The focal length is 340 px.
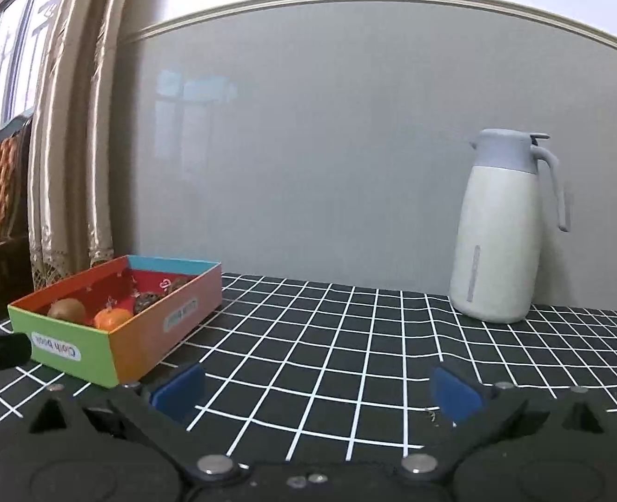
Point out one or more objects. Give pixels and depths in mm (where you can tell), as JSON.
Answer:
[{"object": "box", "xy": [117, 325]}, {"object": "black-and-white checked tablecloth", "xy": [350, 339], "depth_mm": 373}]

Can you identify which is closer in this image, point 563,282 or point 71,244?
point 563,282

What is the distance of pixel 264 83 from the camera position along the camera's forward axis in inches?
22.89

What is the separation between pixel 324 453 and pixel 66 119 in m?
0.764

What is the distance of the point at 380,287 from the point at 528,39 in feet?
1.784

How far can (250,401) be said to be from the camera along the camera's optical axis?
25.5cm

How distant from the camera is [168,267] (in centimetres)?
46.7

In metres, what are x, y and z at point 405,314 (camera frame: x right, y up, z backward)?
(0.130, -0.084, -0.448)

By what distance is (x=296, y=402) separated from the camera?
257 mm

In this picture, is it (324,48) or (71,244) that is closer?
(324,48)

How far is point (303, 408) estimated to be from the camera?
0.250 meters

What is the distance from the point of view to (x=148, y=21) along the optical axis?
2.071 feet

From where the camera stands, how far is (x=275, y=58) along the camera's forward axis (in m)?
0.568

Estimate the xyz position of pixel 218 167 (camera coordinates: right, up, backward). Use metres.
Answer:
(-0.170, 0.159, -0.632)

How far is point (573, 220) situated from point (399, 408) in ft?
1.602

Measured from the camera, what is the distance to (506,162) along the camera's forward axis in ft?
1.273

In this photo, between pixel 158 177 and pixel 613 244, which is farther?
pixel 158 177

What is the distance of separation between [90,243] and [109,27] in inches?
19.35
